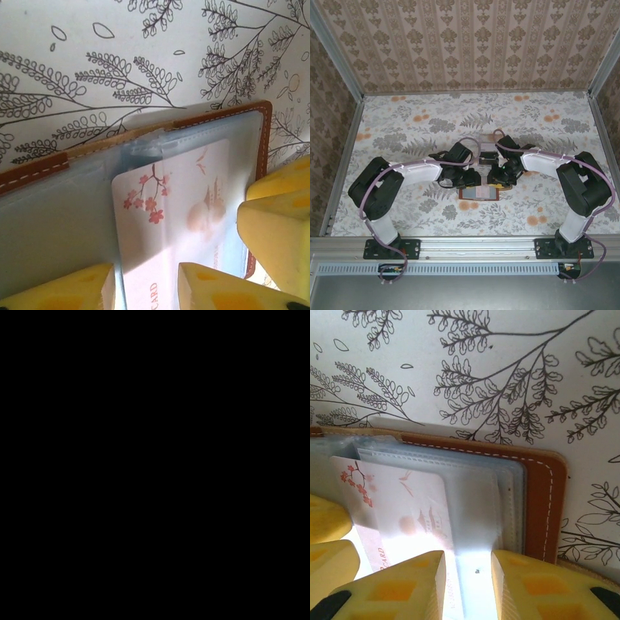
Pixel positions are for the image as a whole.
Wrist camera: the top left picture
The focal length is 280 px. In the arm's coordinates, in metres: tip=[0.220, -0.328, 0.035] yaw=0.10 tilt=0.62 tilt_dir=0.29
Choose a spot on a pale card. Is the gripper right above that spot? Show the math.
Pale card: pixel (175, 208)
Going straight down, the gripper lands at: (135, 264)
Offset right in the image ~ 0.019 m
Offset up in the image ~ 0.016 m
Image right, in the arm's axes = (cos(yaw), sin(yaw)) = (cos(0.10), sin(0.10)) = (0.995, 0.100)
Image up, in the arm's axes = (-sin(yaw), cos(yaw)) = (-0.100, 0.995)
Move = offset right * image right + offset up * image up = 0.019 * (0.995, 0.100) + 0.016 * (-0.100, 0.995) = (0.017, 0.018) m
New position = tip + move = (0.220, -0.328) + (0.017, 0.018) = (0.237, -0.310) m
Distance to move = sqrt(0.017**2 + 0.018**2) = 0.025 m
Lined up (within 0.02 m)? 0.025 >= 0.02, so no
